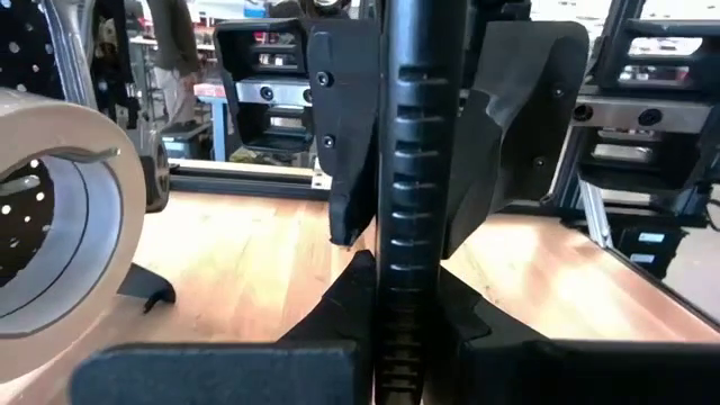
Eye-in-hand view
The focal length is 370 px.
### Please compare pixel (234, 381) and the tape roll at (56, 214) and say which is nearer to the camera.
pixel (234, 381)

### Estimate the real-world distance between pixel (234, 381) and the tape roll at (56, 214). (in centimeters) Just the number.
21.2

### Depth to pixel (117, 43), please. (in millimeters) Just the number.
240

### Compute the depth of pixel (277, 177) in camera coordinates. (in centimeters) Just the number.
64.8

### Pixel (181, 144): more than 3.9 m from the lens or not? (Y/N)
N

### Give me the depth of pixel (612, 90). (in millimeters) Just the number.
128

